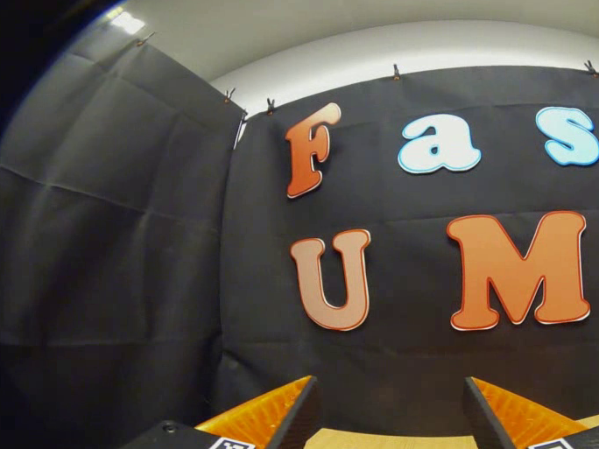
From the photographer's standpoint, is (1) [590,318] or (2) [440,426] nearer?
(1) [590,318]

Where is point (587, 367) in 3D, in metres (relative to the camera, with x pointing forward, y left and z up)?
(0.313, -0.670, -0.389)

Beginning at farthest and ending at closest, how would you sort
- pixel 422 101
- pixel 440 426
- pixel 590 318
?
pixel 422 101, pixel 440 426, pixel 590 318

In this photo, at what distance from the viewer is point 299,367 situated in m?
0.789

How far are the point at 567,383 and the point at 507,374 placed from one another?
183mm

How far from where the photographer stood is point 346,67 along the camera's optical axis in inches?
47.36

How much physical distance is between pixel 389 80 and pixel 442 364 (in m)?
1.145

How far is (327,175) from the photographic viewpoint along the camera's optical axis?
91.5cm

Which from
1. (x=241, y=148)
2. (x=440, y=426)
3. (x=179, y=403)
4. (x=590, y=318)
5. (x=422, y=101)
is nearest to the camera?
(x=590, y=318)

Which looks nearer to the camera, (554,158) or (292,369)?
(554,158)

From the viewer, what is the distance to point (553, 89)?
59.0 cm

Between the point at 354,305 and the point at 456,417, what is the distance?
19.70 inches

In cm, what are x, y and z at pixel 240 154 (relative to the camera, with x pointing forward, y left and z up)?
(117.0, 27.1, 34.1)

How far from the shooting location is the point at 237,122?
4.165 ft

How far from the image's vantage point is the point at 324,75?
125.5 cm

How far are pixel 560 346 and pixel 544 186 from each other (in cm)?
50.4

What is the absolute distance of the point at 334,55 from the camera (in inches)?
50.57

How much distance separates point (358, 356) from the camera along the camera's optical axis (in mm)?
708

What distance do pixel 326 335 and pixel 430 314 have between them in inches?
12.47

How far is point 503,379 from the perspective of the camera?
0.479m

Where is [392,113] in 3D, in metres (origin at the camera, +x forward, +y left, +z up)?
(0.876, -0.290, 0.453)

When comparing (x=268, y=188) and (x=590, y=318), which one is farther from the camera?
(x=268, y=188)

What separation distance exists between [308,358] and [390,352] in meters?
0.261
